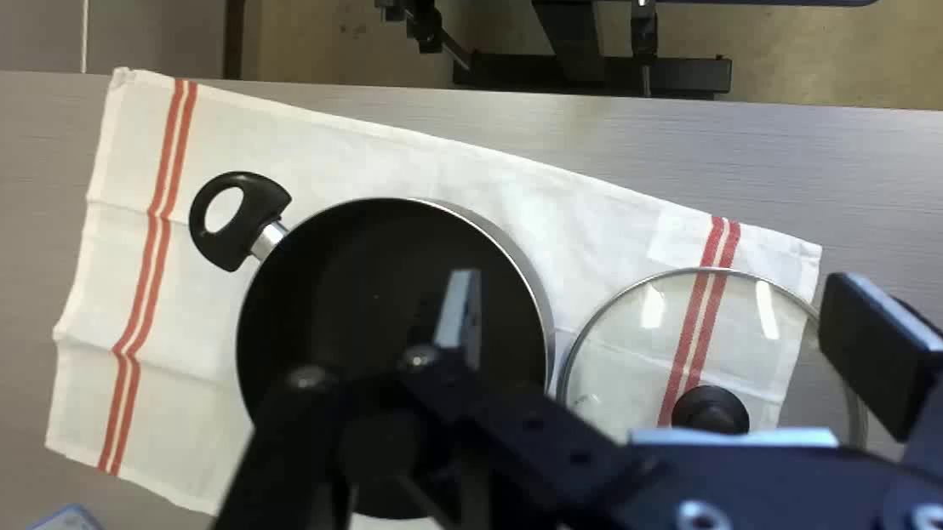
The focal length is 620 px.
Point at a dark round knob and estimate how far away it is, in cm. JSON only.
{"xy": [709, 409], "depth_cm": 47.6}
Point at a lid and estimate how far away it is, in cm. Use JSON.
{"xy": [694, 356], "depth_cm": 53.6}
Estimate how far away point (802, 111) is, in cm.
51.0
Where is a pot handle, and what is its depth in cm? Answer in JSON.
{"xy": [225, 246], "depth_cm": 48.7}
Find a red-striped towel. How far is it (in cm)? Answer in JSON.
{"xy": [149, 420], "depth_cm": 62.4}
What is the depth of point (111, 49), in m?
1.049
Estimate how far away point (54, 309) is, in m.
0.639
